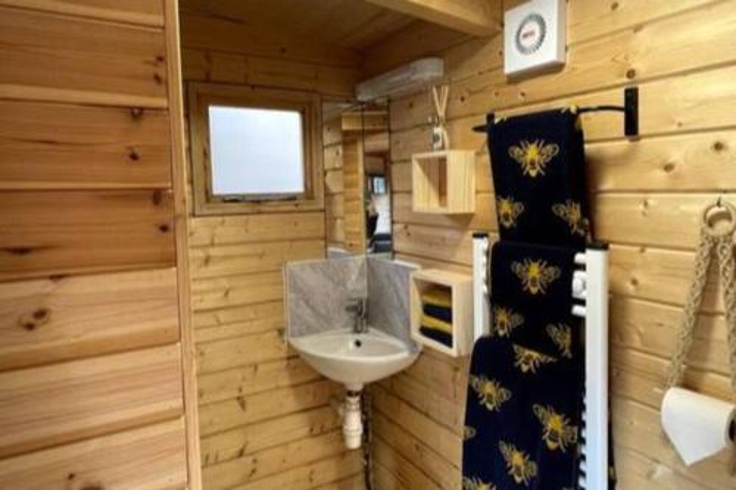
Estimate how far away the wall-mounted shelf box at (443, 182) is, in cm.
186.9
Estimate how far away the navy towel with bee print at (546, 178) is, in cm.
138.9
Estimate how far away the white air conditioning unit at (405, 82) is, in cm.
207.2
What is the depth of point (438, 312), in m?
1.80
